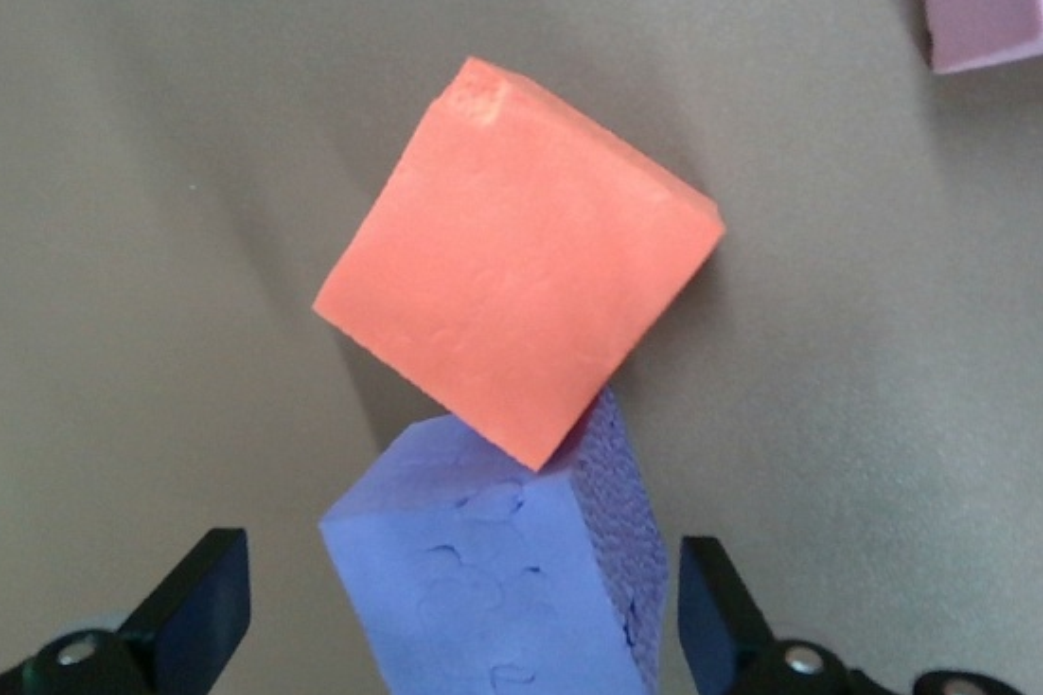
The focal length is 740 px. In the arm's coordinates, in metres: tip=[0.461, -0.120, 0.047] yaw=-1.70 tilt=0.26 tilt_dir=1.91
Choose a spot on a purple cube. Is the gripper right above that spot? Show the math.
Purple cube: pixel (496, 599)
Where the gripper would land: (465, 573)
Error right in the picture ≈ 0.008 m
Error up in the picture ≈ -0.002 m
Picture right, in the arm's axes = (cos(yaw), sin(yaw)) = (cos(-1.70), sin(-1.70)) = (-0.129, -0.992)
Picture up, in the arm's axes = (-sin(yaw), cos(yaw)) = (0.992, -0.129)
Move = error right × picture right + error up × picture up = 0.008 × (-0.129, -0.992) + (-0.002) × (0.992, -0.129) = (-0.003, -0.008) m
New position = tip + move = (0.461, -0.120) + (-0.003, -0.008) = (0.458, -0.128) m
Distance to move = √((-0.003)² + (-0.008)²) = 0.009 m
Lined up (within 0.02 m)? 0.009 < 0.02, so yes
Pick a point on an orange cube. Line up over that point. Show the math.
Orange cube: pixel (513, 279)
Where the gripper would land: (465, 573)
Error right in the picture ≈ 0.014 m
Error up in the picture ≈ 0.068 m
Picture right, in the arm's axes = (cos(yaw), sin(yaw)) = (cos(-1.70), sin(-1.70)) = (-0.129, -0.992)
Picture up, in the arm's axes = (-sin(yaw), cos(yaw)) = (0.992, -0.129)
Move = error right × picture right + error up × picture up = 0.014 × (-0.129, -0.992) + 0.068 × (0.992, -0.129) = (0.066, -0.023) m
New position = tip + move = (0.461, -0.120) + (0.066, -0.023) = (0.527, -0.143) m
Distance to move = √(0.066² + (-0.023)²) = 0.070 m
Already lined up (within 0.02 m)? 0.070 ≥ 0.02, so no
